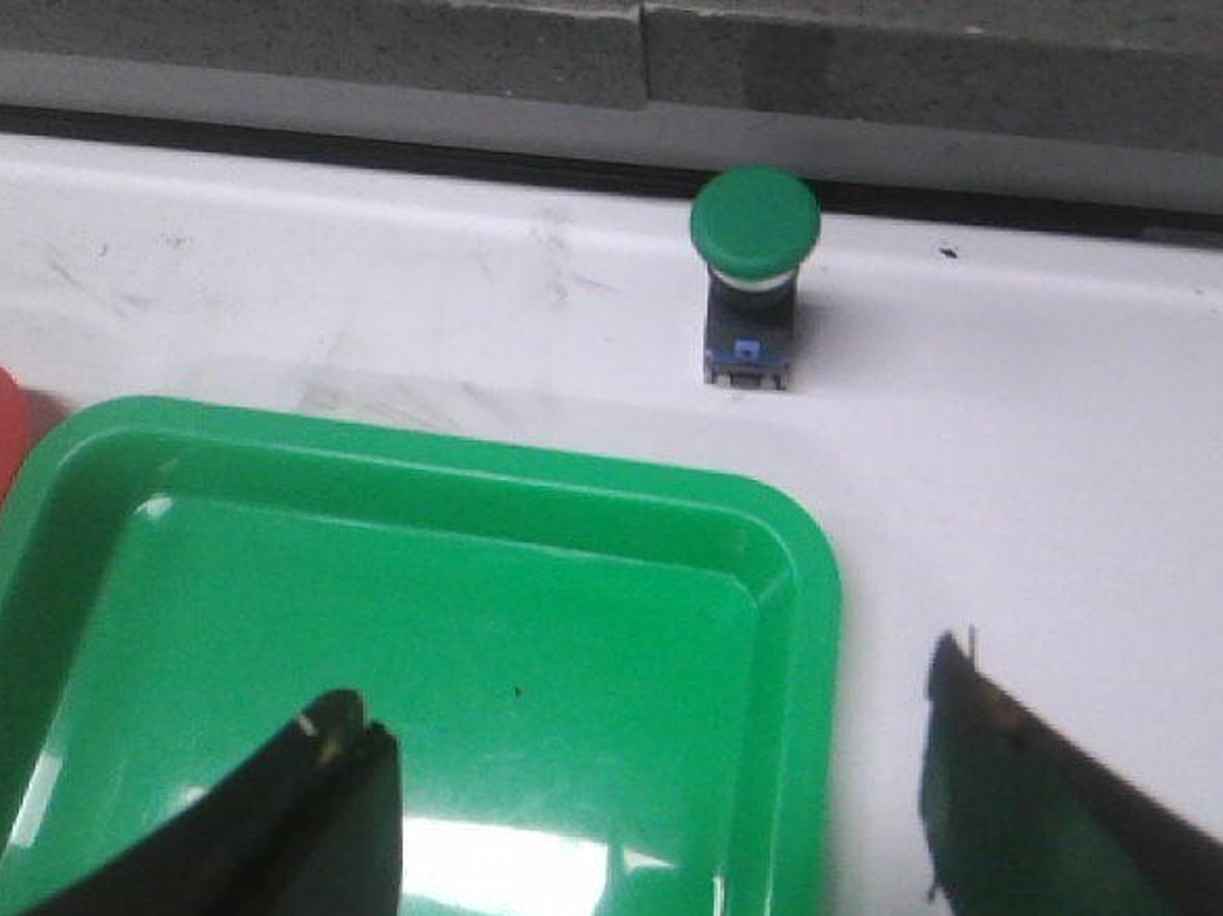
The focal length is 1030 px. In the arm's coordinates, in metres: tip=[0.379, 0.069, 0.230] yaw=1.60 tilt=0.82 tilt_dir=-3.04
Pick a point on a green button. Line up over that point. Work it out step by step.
Green button: pixel (754, 213)
Going straight down, the gripper lands at: (715, 893)
Error right in the image ≈ 0.022 m
Error up in the image ≈ 0.178 m
Image right, in the arm's axes = (cos(yaw), sin(yaw)) = (cos(1.60), sin(1.60)) = (-0.029, 1.000)
Image up, in the arm's axes = (-sin(yaw), cos(yaw)) = (-1.000, -0.029)
Move = error right × image right + error up × image up = 0.022 × (-0.029, 1.000) + 0.178 × (-1.000, -0.029) = (-0.179, 0.017) m
Goal = tip + move = (0.379, 0.069) + (-0.179, 0.017) = (0.200, 0.086) m
Distance to move = √((-0.179)² + 0.017²) = 0.180 m
Already lined up (within 0.02 m)? 0.180 ≥ 0.02, so no
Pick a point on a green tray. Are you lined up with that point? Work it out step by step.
Green tray: pixel (587, 641)
Going straight down, the gripper lands at: (715, 893)
Error right in the image ≈ -0.037 m
Error up in the image ≈ 0.074 m
Image right, in the arm's axes = (cos(yaw), sin(yaw)) = (cos(1.60), sin(1.60)) = (-0.029, 1.000)
Image up, in the arm's axes = (-sin(yaw), cos(yaw)) = (-1.000, -0.029)
Move = error right × image right + error up × image up = -0.037 × (-0.029, 1.000) + 0.074 × (-1.000, -0.029) = (-0.073, -0.039) m
Goal = tip + move = (0.379, 0.069) + (-0.073, -0.039) = (0.306, 0.030) m
Distance to move = √((-0.073)² + (-0.039)²) = 0.083 m
Lined up (within 0.02 m)? 0.083 ≥ 0.02, so no
